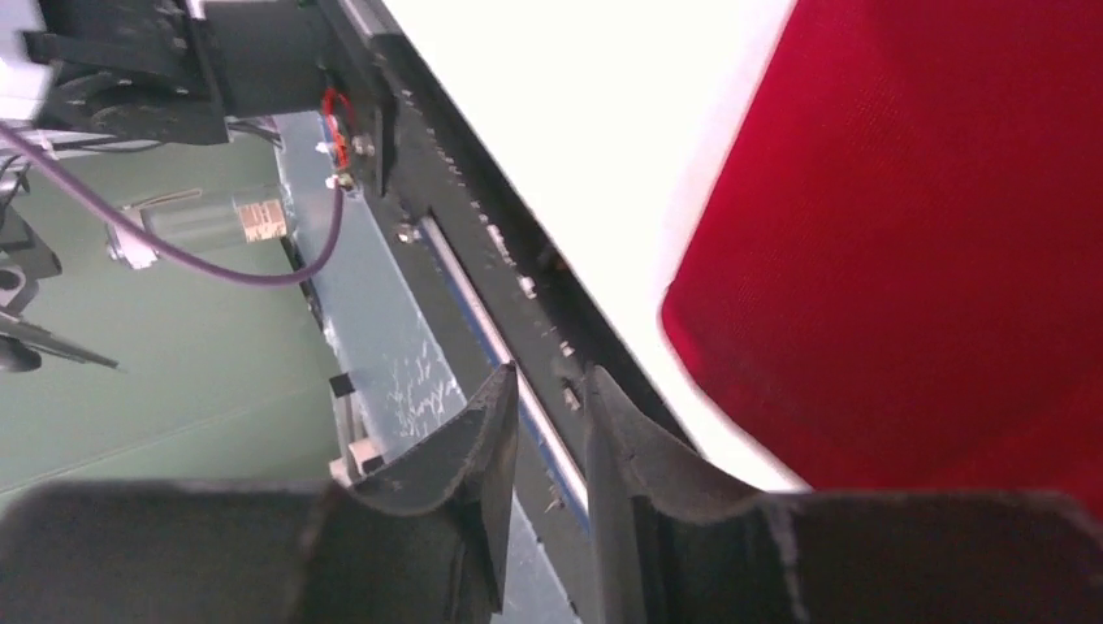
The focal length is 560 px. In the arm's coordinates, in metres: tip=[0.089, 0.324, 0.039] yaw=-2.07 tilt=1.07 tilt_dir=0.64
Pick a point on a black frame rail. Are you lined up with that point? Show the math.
Black frame rail: at (442, 169)
Spot straight below the gripper: (647, 341)
Error right in the image ~ -0.137 m
Error up in the image ~ 0.019 m
Image right, in the arm's axes = (cos(yaw), sin(yaw)) = (cos(-2.07), sin(-2.07)) = (-0.479, -0.878)
Image up, in the arm's axes = (-sin(yaw), cos(yaw)) = (0.878, -0.479)
Move = error right * image right + error up * image up = -0.137 * (-0.479, -0.878) + 0.019 * (0.878, -0.479) = (0.082, 0.111) m
Target = tip + move = (0.089, 0.324) + (0.082, 0.111) = (0.171, 0.435) m
Distance to move = sqrt(0.082**2 + 0.111**2) = 0.138 m
Lined up (within 0.02 m)? 0.138 >= 0.02, so no
